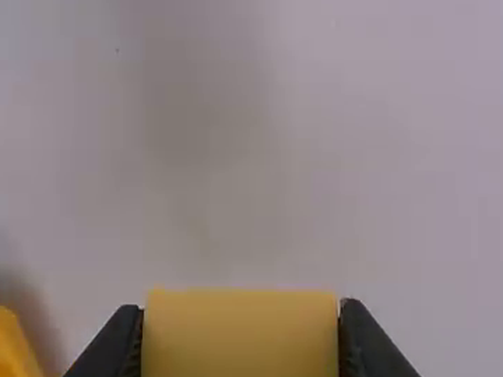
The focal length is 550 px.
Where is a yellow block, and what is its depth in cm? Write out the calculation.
Location: (239, 365)
Opposite edges: (143, 375), (337, 375)
Apparent size = 337 − 143 = 194 px
Actual size ≈ 3.0 cm
Depth = focal length × actual size / apparent size = 550 × 3.0 / 194 = 8.5 cm
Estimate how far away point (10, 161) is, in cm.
14.5
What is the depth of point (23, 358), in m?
0.14
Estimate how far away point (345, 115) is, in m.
0.15
